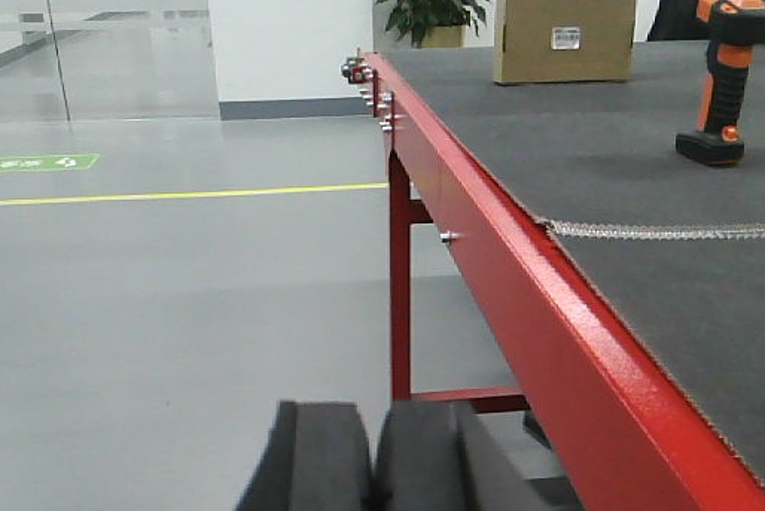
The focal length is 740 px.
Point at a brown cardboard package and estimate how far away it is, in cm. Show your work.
Pixel: (557, 36)
Edges: (496, 37), (633, 37)
Size in pixels = 633 - 496 = 137 px
Physical size ~ 24.8 cm
Distance = focal length * physical size / size in pixels = 740 * 24.8 / 137 = 134.0 cm
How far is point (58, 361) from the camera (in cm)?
187.1
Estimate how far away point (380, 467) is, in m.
0.108
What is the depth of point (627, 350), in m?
0.465
